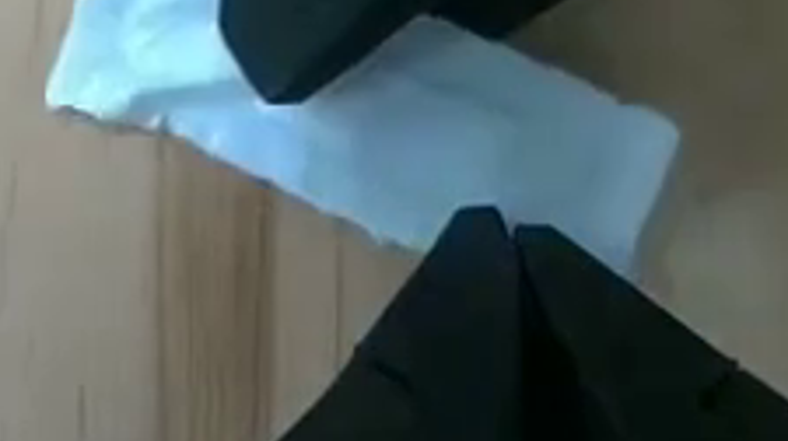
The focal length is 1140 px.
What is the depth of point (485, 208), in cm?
11.0
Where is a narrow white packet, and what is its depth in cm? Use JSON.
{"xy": [453, 127], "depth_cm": 11.8}
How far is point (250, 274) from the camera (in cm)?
10.9
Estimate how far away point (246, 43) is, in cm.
10.3
